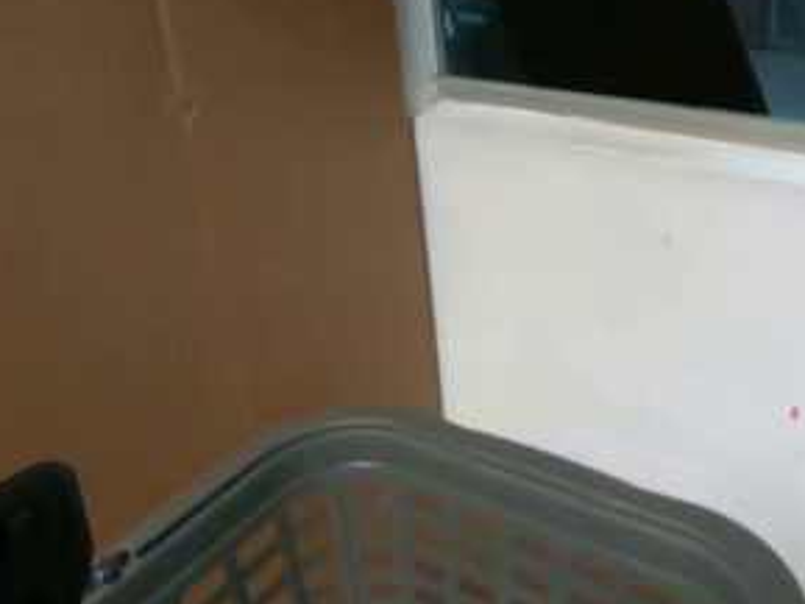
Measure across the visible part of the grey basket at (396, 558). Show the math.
True span ≈ 30.3 cm
Edge pixels: (112, 553), (770, 553)
Apparent span = 770 − 112 = 658 px
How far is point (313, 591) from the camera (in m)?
0.52
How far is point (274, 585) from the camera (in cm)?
49.4
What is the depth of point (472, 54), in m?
0.81
